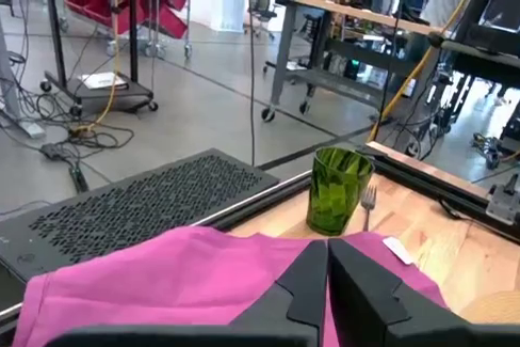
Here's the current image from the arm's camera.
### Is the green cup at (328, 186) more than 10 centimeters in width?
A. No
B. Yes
A

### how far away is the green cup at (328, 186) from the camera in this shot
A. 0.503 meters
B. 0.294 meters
A

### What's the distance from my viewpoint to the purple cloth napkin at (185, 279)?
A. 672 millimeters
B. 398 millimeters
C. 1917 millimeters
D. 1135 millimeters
B

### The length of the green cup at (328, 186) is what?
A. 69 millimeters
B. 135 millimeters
B

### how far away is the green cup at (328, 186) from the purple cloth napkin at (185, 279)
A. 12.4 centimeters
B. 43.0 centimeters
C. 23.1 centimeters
C

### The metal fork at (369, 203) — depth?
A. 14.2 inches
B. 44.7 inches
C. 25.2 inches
C

